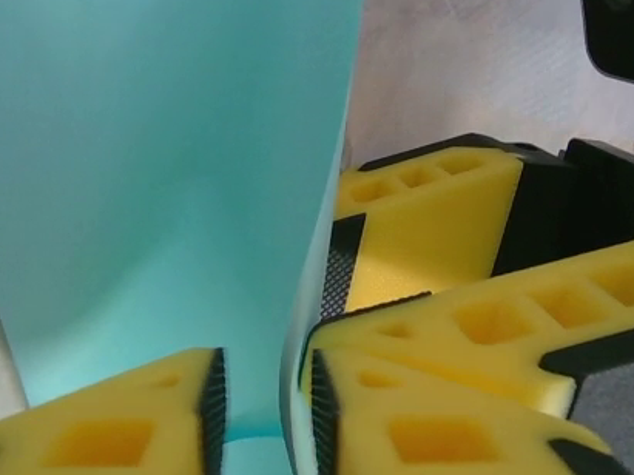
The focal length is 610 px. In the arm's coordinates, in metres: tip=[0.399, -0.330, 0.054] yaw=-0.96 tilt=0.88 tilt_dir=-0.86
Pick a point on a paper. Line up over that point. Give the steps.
Paper: at (147, 164)
Going straight down, the gripper lands at: (138, 302)
Error right in the image: about 0.005 m
Error up in the image: about 0.026 m
Image right, in the arm's axes = (cos(yaw), sin(yaw)) = (cos(-0.96), sin(-0.96)) = (0.574, -0.819)
Image up, in the arm's axes = (-sin(yaw), cos(yaw)) = (0.819, 0.574)
Move = error right * image right + error up * image up = 0.005 * (0.574, -0.819) + 0.026 * (0.819, 0.574) = (0.024, 0.011) m
Target = tip + move = (0.399, -0.330) + (0.024, 0.011) = (0.423, -0.319) m
Distance to move = sqrt(0.024^2 + 0.011^2) = 0.026 m
Already lined up (within 0.02 m)? 0.026 >= 0.02, so no
